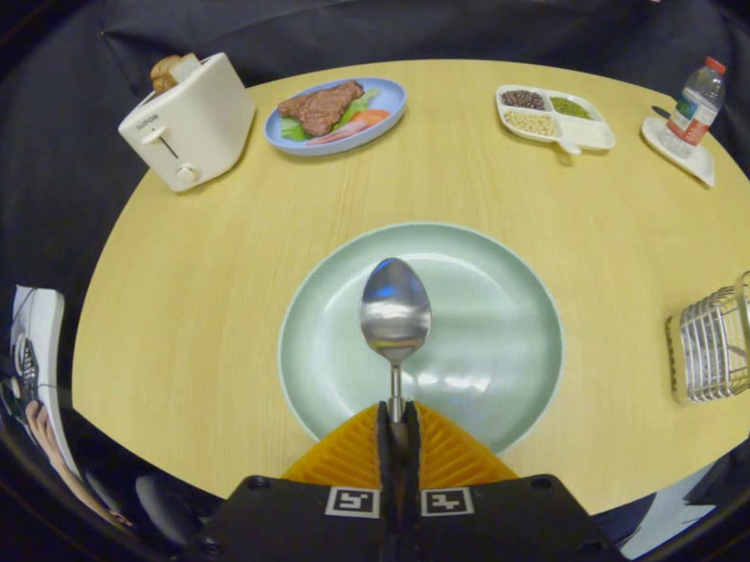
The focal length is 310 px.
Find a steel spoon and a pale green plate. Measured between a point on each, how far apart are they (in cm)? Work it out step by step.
Steel spoon: at (396, 312), depth ≈ 16.3 cm
Pale green plate: at (481, 372), depth ≈ 20.8 cm
Gap in the image plane ≈ 8.3 cm
Depth gap = 20.8 − 16.3 = 4.5 cm
Total distance = √(gap in the image plane² + depth gap²) = √(8.3² + 4.5²) = 9.4 cm
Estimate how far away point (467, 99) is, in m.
0.390
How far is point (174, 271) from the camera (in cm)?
28.0
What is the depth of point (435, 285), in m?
0.243
